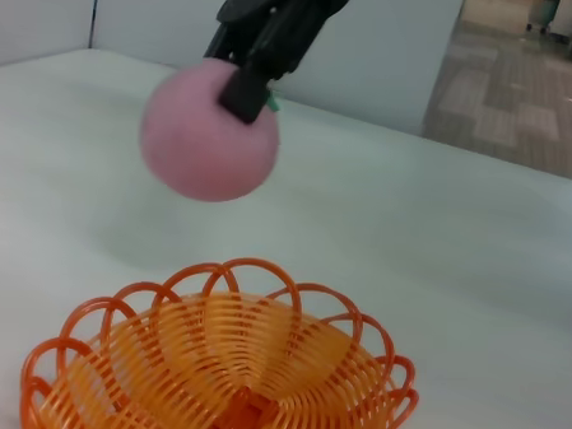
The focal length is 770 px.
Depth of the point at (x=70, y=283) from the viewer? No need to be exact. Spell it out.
Thirty-seven centimetres.
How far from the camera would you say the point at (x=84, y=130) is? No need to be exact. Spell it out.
Fifty-nine centimetres.
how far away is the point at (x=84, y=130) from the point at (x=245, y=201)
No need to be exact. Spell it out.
Fifteen centimetres.
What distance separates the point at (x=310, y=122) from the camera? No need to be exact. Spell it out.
Seventy-four centimetres.
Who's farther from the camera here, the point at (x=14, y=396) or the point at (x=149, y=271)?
The point at (x=149, y=271).
